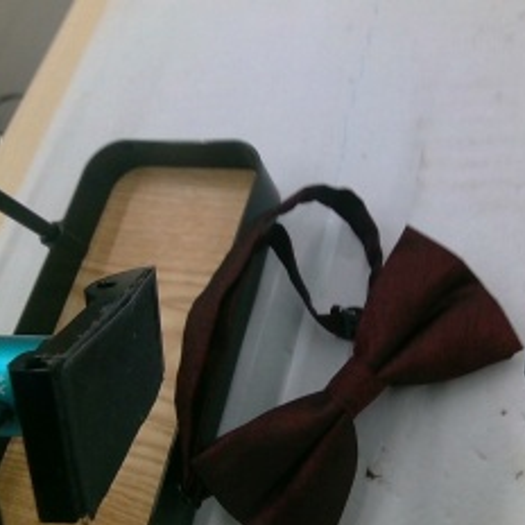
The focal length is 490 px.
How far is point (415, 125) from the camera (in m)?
0.23
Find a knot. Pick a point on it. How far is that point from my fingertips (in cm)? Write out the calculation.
Where the fingertips would meet: at (338, 303), depth ≈ 11.4 cm
Knot: at (354, 388), depth ≈ 16.7 cm
Forward = object depth − fingertip depth = 16.7 − 11.4 = 5.3 cm
Right of the fingertips ≈ 1.0 cm
Down from the fingertips ≈ 3.2 cm
Straight-line distance = √(forward² + right² + down²) = √(5.3² + 1.0² + 3.2²) = 6.3 cm
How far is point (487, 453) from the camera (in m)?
0.17
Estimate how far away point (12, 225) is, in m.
0.29
